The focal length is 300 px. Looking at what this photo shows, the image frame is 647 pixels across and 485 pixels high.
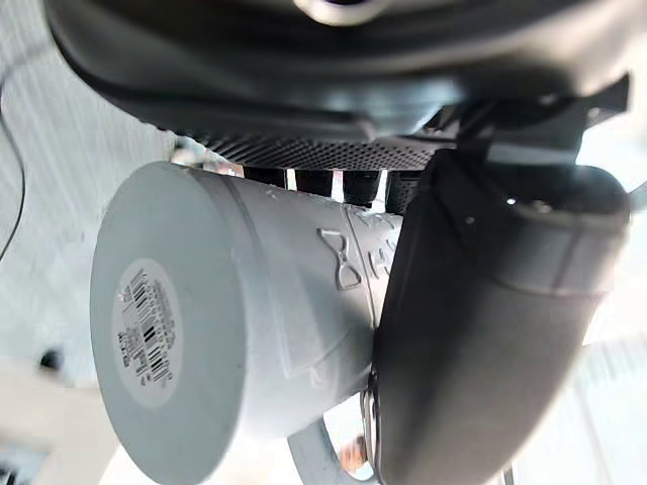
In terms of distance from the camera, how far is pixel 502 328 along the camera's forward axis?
53 mm

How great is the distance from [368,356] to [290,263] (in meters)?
0.032

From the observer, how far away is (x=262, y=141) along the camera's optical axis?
71 mm

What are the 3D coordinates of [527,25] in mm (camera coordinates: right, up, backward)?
(24, 29, -38)

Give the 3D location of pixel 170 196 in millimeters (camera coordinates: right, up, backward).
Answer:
(-37, 13, -66)

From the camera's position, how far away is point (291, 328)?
6.0cm

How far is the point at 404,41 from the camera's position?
41 millimetres

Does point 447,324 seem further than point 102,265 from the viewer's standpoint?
No

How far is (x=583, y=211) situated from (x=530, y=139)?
0.014 metres

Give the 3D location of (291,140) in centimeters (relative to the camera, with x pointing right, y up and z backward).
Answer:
(-1.1, 2.7, -7.0)

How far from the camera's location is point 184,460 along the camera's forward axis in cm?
6.3

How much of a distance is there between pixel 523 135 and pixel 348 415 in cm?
7.5

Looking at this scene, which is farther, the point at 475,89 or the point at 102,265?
the point at 102,265

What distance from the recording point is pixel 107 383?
3.23 inches

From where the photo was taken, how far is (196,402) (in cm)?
6.1

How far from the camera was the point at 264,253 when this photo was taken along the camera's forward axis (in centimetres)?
6.1

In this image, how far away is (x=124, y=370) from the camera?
0.077 m

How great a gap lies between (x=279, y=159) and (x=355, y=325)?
4.8 cm

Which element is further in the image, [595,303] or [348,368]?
[348,368]

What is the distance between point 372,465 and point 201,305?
5.7cm

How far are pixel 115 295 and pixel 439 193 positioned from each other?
0.083 metres
